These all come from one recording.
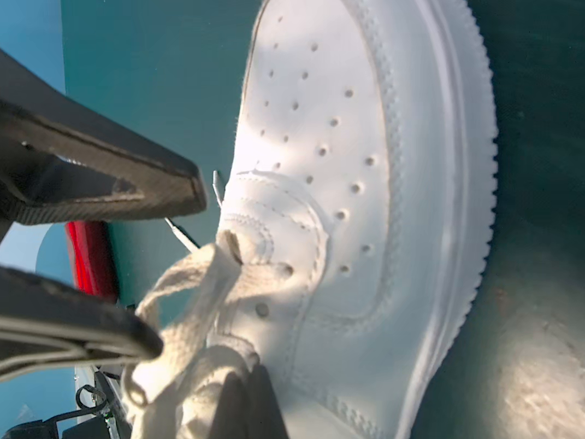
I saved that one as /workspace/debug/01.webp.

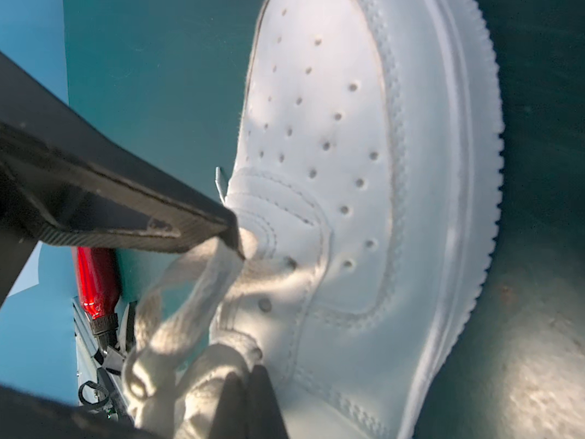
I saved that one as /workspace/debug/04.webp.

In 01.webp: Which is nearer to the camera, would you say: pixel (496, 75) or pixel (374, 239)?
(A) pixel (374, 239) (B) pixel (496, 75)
A
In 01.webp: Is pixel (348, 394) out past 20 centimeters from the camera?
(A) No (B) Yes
A
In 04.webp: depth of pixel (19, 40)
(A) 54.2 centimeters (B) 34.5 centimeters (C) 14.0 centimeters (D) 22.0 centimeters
A
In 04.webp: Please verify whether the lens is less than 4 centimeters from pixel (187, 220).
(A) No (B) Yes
A
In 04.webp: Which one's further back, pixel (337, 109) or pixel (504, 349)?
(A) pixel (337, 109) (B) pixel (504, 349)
B
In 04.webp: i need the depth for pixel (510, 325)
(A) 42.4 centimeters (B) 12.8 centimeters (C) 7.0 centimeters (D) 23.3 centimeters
B
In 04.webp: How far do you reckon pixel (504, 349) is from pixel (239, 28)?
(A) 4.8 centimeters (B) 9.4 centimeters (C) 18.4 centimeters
C
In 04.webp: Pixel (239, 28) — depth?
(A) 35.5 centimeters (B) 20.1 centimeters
B
